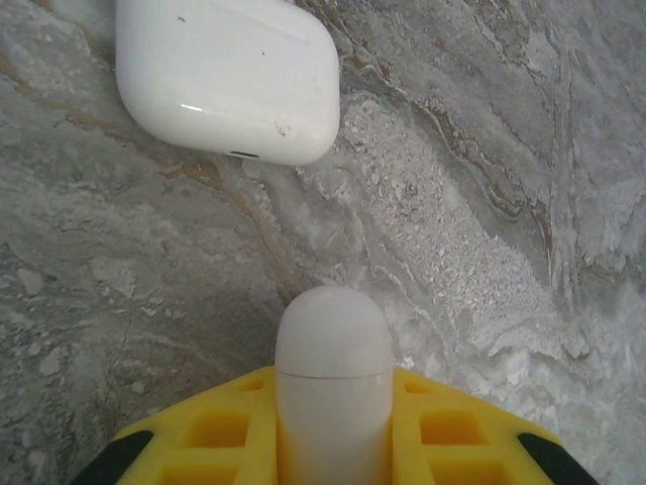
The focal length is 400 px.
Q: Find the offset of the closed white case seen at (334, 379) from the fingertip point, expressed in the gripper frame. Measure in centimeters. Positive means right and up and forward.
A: [0.1, 2.1, -1.8]
